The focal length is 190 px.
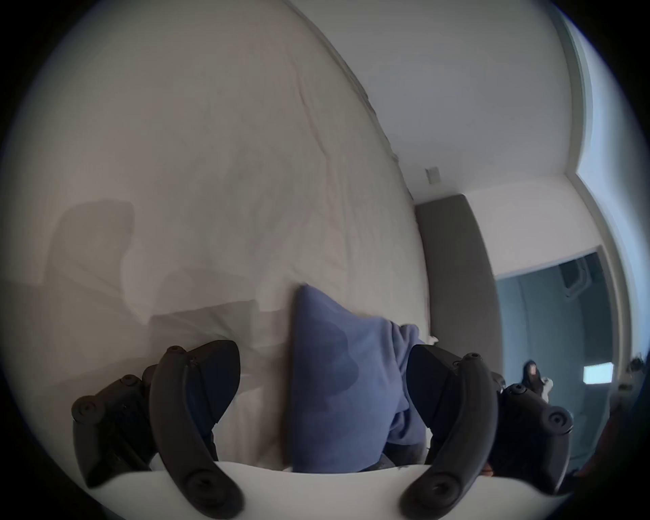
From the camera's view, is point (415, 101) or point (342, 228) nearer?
point (342, 228)

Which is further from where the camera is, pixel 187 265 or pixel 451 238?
pixel 451 238

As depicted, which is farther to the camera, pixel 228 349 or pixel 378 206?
pixel 378 206

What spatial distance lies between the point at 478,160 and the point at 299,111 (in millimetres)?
1666

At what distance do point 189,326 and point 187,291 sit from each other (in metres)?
0.016

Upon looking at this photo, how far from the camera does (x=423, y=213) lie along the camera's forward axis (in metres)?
1.501

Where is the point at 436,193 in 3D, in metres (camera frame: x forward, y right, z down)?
(1.485, 0.996, -0.599)

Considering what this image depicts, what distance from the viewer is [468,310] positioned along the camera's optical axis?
0.969 meters

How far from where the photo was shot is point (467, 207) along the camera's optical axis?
1.279 meters

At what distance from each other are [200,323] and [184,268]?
0.085 feet

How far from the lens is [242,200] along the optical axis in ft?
0.347

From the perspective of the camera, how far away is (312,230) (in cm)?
16.5

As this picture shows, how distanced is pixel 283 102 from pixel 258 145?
9.0 cm

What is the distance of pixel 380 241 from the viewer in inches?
13.92

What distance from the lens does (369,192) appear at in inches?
13.89

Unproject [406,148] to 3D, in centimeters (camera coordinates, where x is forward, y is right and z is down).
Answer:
(117.9, 59.0, -82.0)

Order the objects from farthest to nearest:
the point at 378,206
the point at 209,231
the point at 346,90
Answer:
the point at 346,90 > the point at 378,206 > the point at 209,231

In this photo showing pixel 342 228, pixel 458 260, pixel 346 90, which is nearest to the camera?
pixel 342 228

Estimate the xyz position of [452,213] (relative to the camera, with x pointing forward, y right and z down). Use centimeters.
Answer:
(133.5, 104.9, -38.7)

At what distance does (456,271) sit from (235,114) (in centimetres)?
141.9

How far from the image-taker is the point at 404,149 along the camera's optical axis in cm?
118.8

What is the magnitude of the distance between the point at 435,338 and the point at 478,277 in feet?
1.642

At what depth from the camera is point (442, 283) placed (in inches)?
45.38
